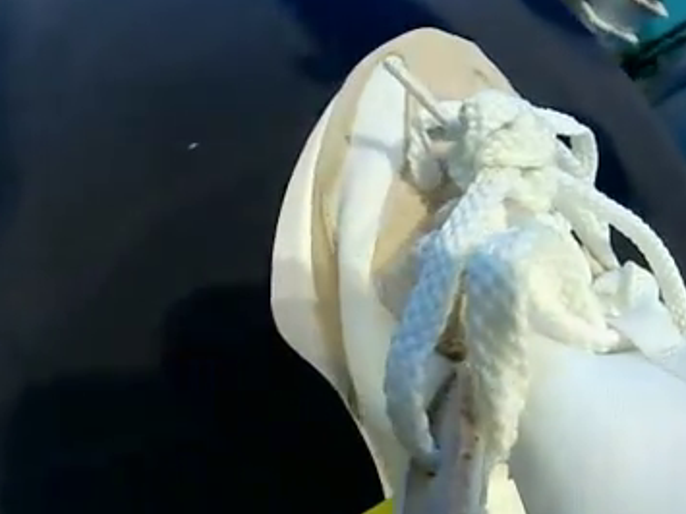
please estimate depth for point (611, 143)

27.3 centimetres

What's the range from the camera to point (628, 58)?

82.5 centimetres

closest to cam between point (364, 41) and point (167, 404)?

Point (167, 404)

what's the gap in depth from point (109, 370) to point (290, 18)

8.7 centimetres

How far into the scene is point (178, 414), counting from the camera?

16.4 centimetres

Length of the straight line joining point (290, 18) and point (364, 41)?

5.5 centimetres

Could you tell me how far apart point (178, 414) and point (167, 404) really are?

0.7 centimetres

